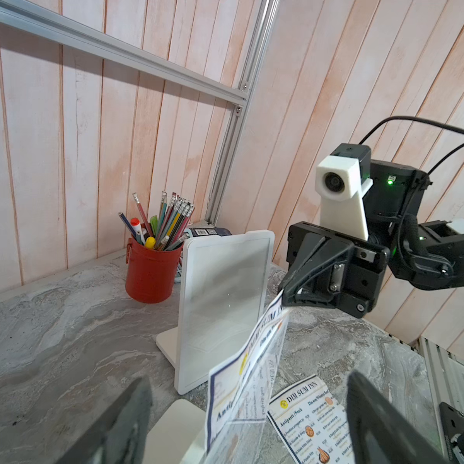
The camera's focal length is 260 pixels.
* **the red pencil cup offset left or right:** Left: 0.169 m.
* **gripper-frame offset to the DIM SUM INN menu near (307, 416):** Right: 0.094 m, down: 0.333 m, forward: 0.184 m.
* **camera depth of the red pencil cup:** 0.461 m.
